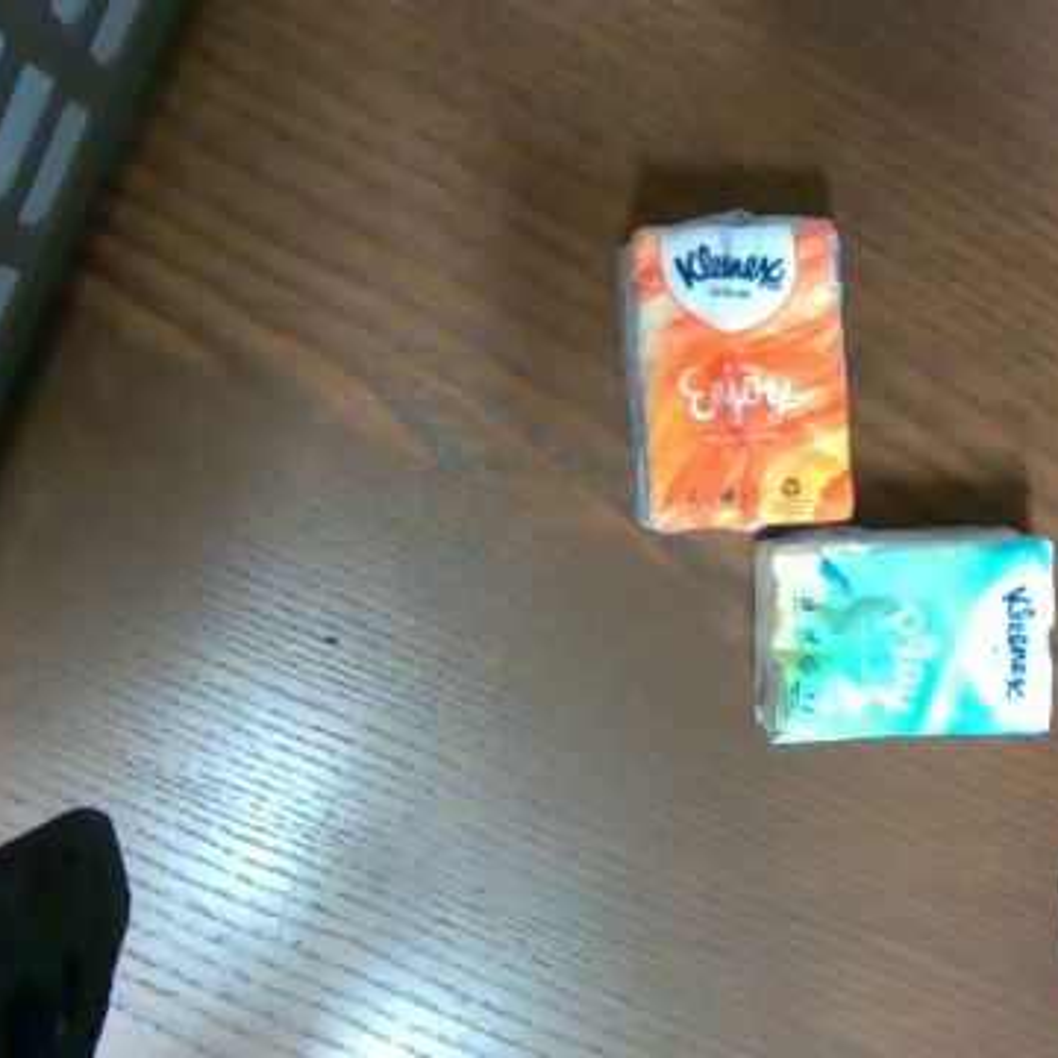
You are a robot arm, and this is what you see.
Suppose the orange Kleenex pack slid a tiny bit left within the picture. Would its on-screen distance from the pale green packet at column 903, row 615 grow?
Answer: yes
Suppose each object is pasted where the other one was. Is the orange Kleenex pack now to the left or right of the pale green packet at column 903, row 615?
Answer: right
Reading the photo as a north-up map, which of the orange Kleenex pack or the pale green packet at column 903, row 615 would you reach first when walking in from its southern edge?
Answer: the pale green packet
